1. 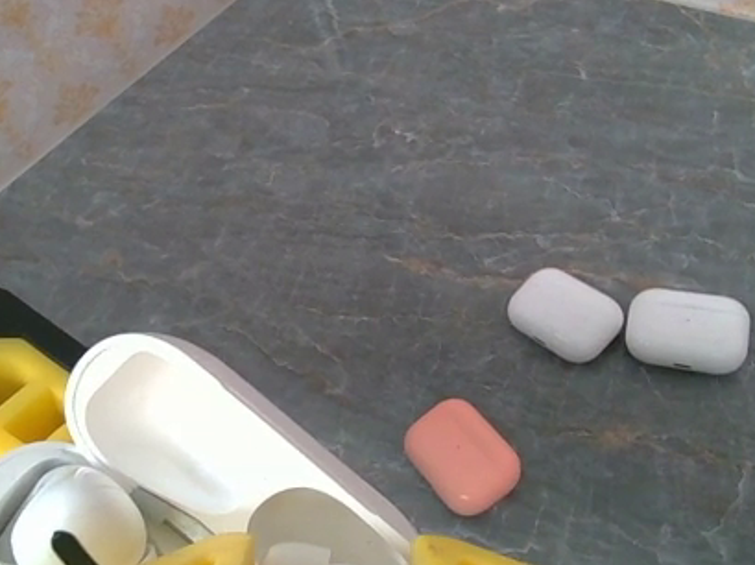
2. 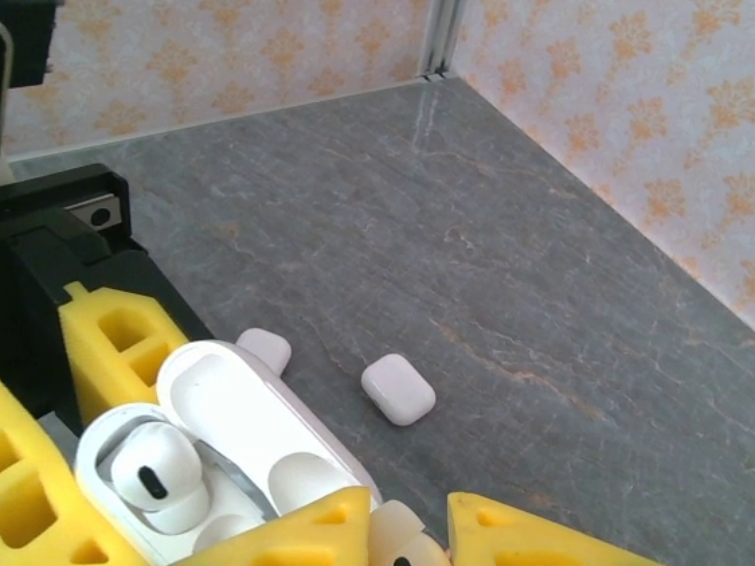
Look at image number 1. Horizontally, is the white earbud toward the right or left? left
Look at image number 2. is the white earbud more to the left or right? left
